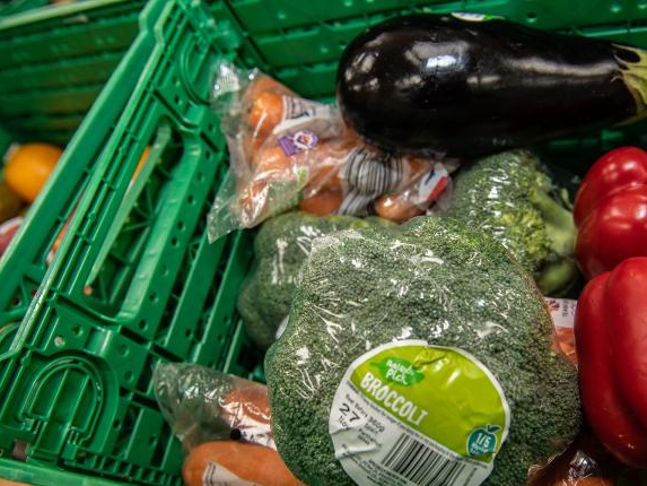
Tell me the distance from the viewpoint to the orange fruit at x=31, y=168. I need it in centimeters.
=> 57.1 cm.
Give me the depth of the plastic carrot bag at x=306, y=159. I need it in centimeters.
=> 41.9 cm.
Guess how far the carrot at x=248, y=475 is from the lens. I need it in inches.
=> 14.6 in.
